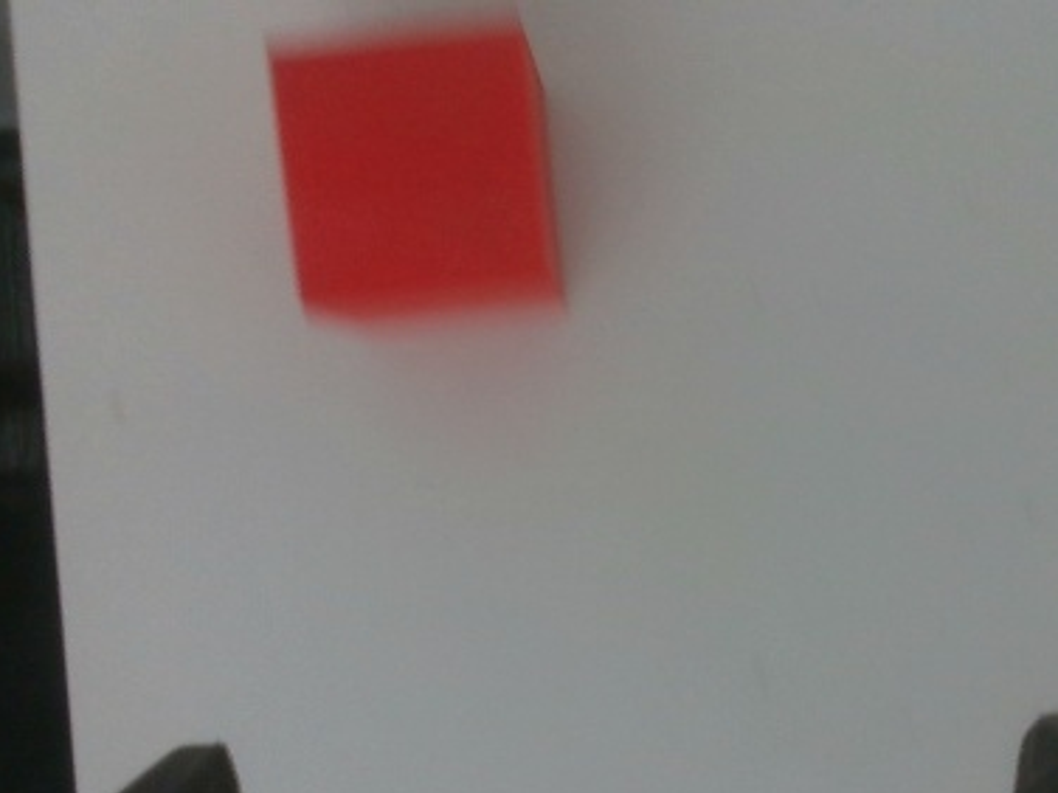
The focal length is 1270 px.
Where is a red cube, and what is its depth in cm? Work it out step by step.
Pixel: (412, 111)
Edges: (287, 188), (547, 160)
Size in the image = sqrt((547 - 287)^2 + (188 - 160)^2) = 262 px
Physical size: about 5.0 cm
Distance from the camera = focal length * physical size / size in the image = 1270 * 5.0 / 262 = 24.2 cm
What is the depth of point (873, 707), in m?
0.300
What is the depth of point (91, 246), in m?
0.307
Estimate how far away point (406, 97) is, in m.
0.241
